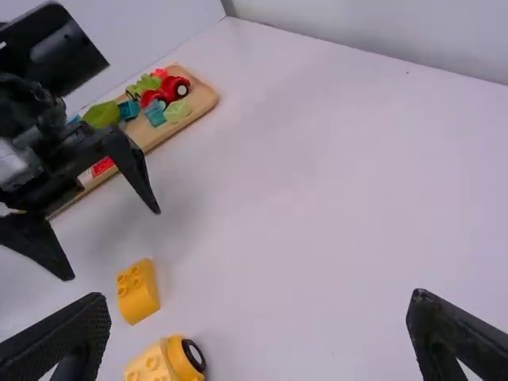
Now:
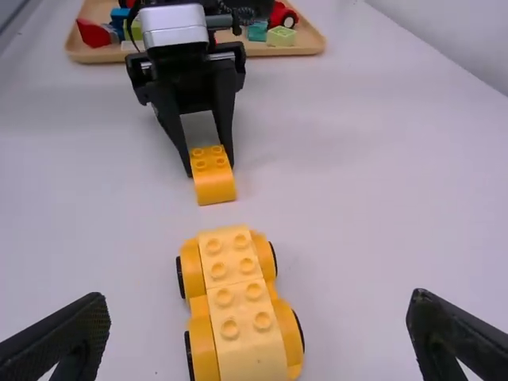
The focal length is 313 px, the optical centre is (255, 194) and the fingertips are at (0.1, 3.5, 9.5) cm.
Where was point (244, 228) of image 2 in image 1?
[154, 349]
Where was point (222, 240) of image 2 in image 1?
[137, 369]
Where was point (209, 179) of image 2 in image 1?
[131, 302]
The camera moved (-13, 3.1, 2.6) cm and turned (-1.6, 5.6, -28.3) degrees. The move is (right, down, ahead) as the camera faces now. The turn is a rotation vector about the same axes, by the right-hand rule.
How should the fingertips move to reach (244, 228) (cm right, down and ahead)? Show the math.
In image 1: (154, 349)
Lens distortion: small
Without the rotation = (154, 349) rotated by (1.6, -5.6, 28.3) degrees = (59, 270)
Parallax in x = 59 − 244 = -185 px
Pixels from centre = 59 − 255 = -196 px
Depth = (focal length × move right − pixels from centre × move ahead) / parallax = (313 × (-13) − (-196) × 2.6) / (-185) = (-4069 − (-509.6)) / (-185) = -3559.4 / (-185) = 19.2 cm
Right of the camera = (x − centre x) × depth / focal length = (244 − 255) × 19.2 / 313 = -0.7 cm
Down from the camera = (y − centre y) × depth / focal length = (228 − 194) × 19.2 / 313 = 2.1 cm
From the fingertips = (right, down, depth) − fingertips = (-0.7, 2.1, 19.2) − (0.1, 3.5, 9.5) = (-0.8, -1.4, 9.7) cm
Between the fingers? no
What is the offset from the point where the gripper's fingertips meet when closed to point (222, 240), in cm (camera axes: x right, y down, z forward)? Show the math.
In image 1: (137, 369)
Lens distortion: small
Without the rotation = (137, 369) rotated by (1.6, -5.6, 28.3) degrees = (32, 280)
Parallax in x = 32 − 222 = -190 px
Pixels from centre = 32 − 255 = -223 px
Depth = (focal length × move right − pixels from centre × move ahead) / parallax = (313 × (-13) − (-223) × 2.6) / (-190) = (-4069 − (-579.8)) / (-190) = -3489.2 / (-190) = 18.4 cm
Right of the camera = (x − centre x) × depth / focal length = (222 − 255) × 18.4 / 313 = -1.9 cm
Down from the camera = (y − centre y) × depth / focal length = (240 − 194) × 18.4 / 313 = 2.7 cm
From the fingertips = (right, down, depth) − fingertips = (-1.9, 2.7, 18.4) − (0.1, 3.5, 9.5) = (-2.0, -0.8, 8.9) cm
Between the fingers? no
